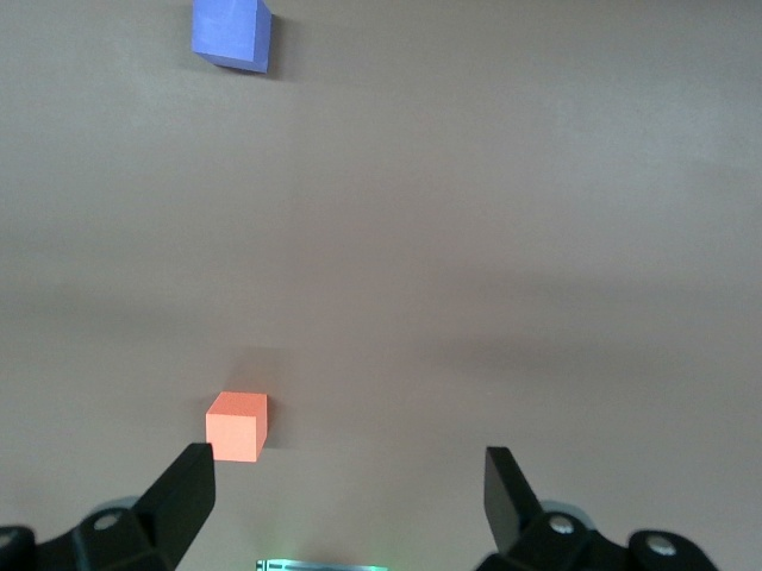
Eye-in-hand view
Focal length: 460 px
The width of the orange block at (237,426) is 7.4 centimetres.
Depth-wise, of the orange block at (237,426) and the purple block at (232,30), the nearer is the purple block.
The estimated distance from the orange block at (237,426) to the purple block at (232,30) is 43.1 centimetres.
